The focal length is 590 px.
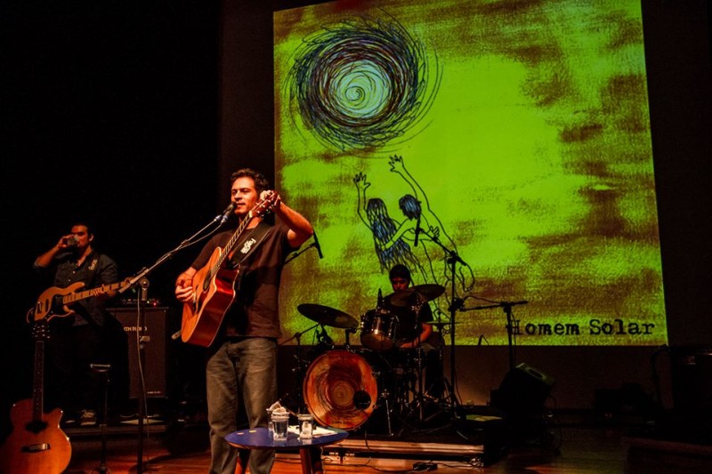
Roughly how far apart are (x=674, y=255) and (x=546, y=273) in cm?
119

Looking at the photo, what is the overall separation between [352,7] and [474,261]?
10.4 ft

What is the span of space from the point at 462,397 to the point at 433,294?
1944 mm

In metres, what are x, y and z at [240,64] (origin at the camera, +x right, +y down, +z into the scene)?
(-1.36, -2.03, 6.90)

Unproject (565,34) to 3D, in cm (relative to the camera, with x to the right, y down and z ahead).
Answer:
(207, -200, 579)

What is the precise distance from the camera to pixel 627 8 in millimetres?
5637

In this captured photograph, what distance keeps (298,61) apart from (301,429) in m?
4.91

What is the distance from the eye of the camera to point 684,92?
5.59m

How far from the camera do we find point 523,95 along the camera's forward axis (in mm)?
5883

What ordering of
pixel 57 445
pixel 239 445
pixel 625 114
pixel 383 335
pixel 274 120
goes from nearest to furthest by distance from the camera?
pixel 239 445 → pixel 57 445 → pixel 383 335 → pixel 625 114 → pixel 274 120

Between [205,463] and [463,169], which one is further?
[463,169]

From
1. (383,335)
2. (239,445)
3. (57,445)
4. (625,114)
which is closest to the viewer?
(239,445)

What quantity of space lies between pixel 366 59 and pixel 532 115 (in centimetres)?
192

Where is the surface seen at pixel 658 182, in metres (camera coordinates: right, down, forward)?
(2.89, -0.52, 5.62)

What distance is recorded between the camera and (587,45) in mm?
5707

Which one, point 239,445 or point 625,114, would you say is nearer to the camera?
point 239,445

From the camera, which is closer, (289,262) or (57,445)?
(57,445)

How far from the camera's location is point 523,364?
5441 mm

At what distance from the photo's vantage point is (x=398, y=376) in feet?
15.4

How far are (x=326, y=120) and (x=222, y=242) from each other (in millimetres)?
3608

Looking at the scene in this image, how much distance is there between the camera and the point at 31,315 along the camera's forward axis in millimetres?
4559

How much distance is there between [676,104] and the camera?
5.60m

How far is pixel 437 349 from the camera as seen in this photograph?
16.5 ft
